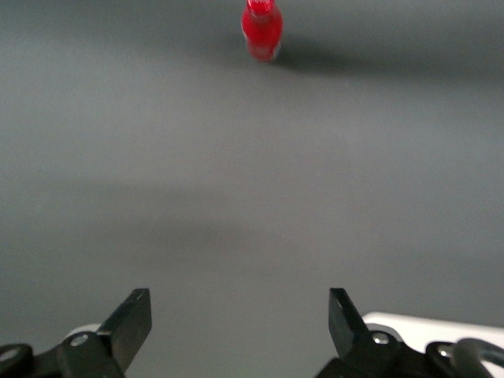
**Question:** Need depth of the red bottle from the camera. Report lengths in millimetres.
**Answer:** Depth: 340 mm.

